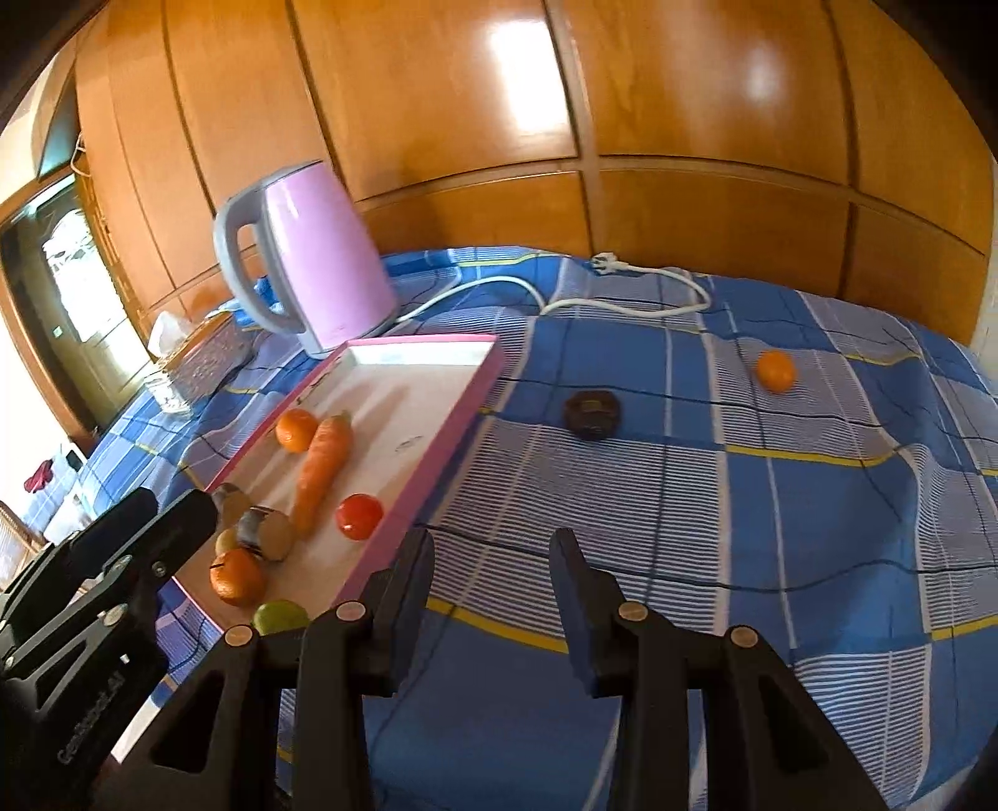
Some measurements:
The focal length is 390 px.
The real-world width of the dark round fruit at column 593, row 412 is close to 1.6 inches.
As far as I can tell, the blue checked cloth at column 687, row 531 is 7.6 inches from the camera.
Measured point to point, the small orange at column 775, row 370 and the blue checked cloth at column 687, row 531 are 6.8 inches apart.
The camera sees the small orange at column 775, row 370 at a depth of 9.7 inches.
